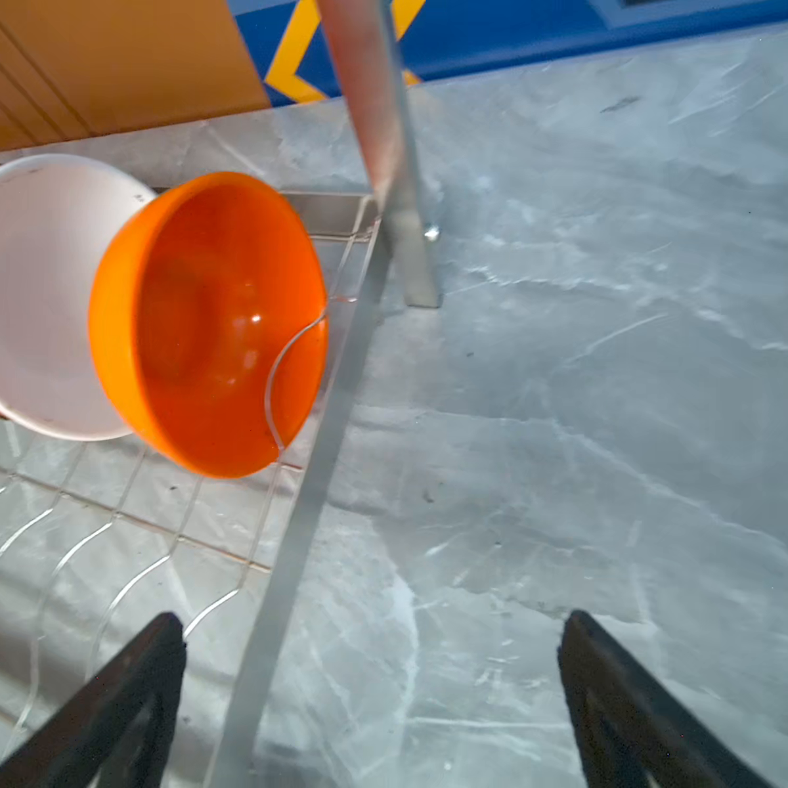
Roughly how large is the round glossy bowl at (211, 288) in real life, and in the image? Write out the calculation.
True size: about 10.0 cm
Edge pixels: (160, 450), (247, 176)
Size in the image = sqrt((247 - 160)^2 + (450 - 176)^2) = 287 px
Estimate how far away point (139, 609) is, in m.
0.233
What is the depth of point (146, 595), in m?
0.235
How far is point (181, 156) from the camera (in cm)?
37.7
